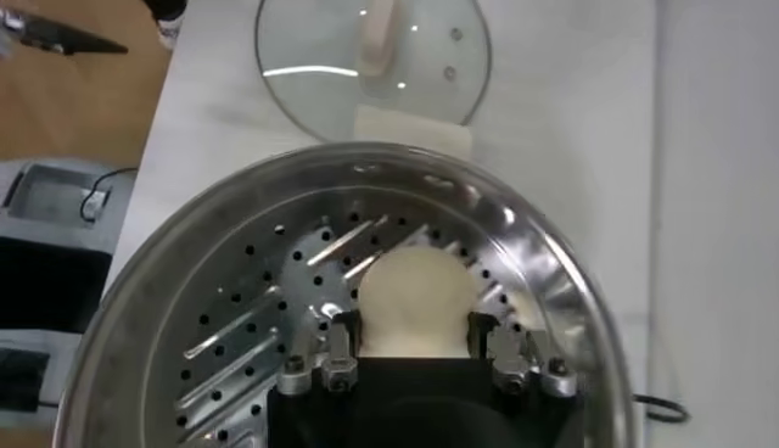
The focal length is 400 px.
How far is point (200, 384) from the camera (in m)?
0.262
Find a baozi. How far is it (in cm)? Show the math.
Position in the image: (414, 298)
Opposite edges: (358, 301), (476, 301)
Apparent size = 476 − 358 = 118 px
Physical size ≈ 6.7 cm
Depth = focal length × physical size / apparent size = 400 × 6.7 / 118 = 22.7 cm
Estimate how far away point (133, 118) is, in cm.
117.8
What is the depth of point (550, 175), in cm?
48.2
